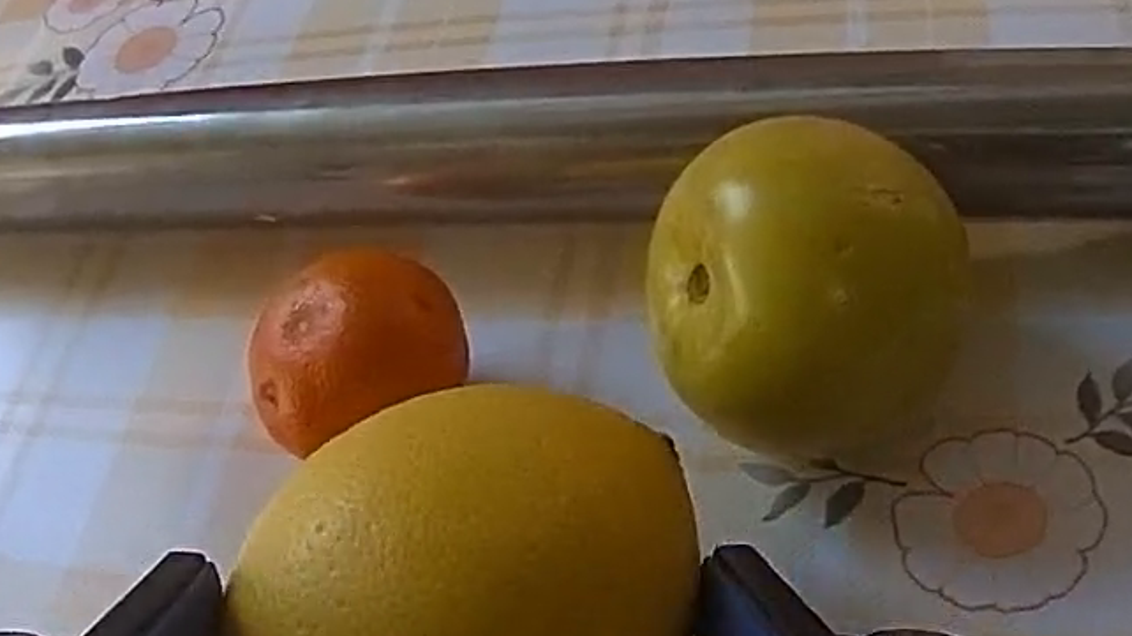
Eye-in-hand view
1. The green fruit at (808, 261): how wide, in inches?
1.7 in
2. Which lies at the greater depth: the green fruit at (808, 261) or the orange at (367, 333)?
the orange
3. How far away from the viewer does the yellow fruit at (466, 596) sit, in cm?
11.9 cm
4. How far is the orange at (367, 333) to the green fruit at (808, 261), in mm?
67 mm
